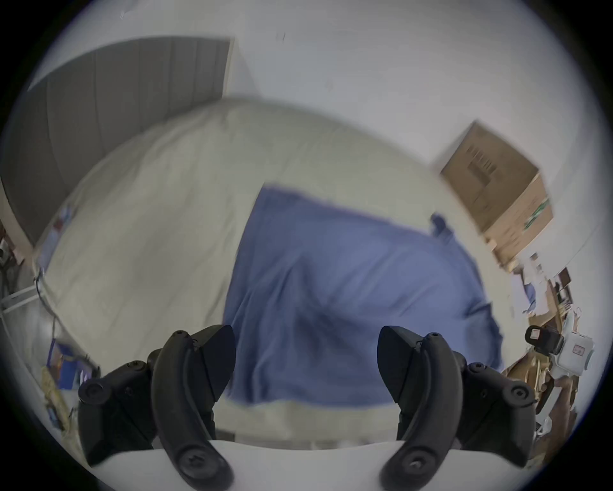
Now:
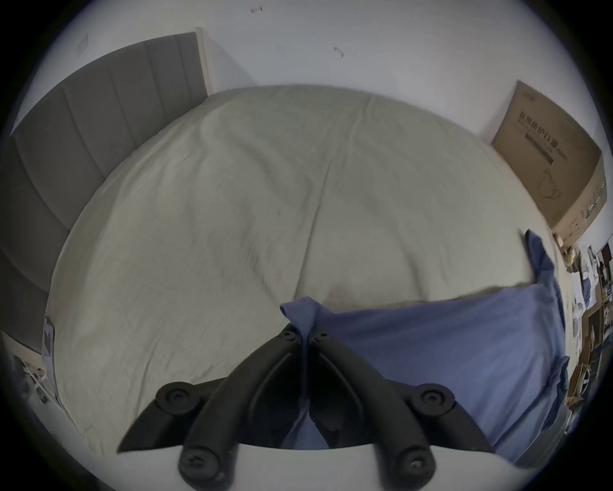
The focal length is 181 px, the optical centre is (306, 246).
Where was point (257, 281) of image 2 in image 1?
[261, 178]
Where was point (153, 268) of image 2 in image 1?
[206, 168]
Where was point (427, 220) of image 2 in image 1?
[344, 180]
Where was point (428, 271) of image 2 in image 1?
[338, 194]
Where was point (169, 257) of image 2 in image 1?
[217, 165]
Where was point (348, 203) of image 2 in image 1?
[305, 166]
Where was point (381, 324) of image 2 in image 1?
[311, 201]
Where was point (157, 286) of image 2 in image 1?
[209, 174]
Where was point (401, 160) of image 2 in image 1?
[340, 158]
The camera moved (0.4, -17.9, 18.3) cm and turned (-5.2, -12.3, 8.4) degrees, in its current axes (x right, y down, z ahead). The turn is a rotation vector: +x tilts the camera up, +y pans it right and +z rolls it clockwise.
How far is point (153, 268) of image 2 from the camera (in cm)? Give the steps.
Match in image 1: (206, 168)
Lens distortion: too large to triangulate
Depth ≈ 14.1 cm
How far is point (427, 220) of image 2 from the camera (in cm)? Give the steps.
Match in image 1: (344, 180)
Lens distortion: too large to triangulate
Depth ≈ 18.3 cm
